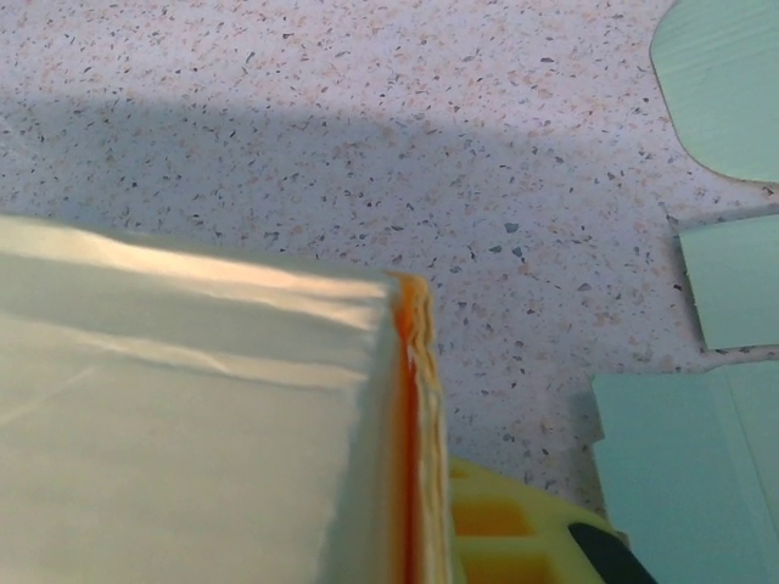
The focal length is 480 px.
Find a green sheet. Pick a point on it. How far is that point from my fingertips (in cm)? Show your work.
Where the fingertips would meet: at (398, 473), depth ≈ 9.3 cm
Green sheet: at (732, 258), depth ≈ 13.2 cm
Ahead = object depth - fingertip depth = 13.2 - 9.3 = 3.9 cm
Right of the fingertips ≈ 9.4 cm
Down from the fingertips ≈ -4.5 cm
Distance = √(ahead² + right² + down²) = √(3.9² + 9.4² + (-4.5)²) = 11.1 cm
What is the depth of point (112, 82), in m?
0.22
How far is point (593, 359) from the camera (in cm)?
13.6
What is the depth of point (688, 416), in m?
0.12
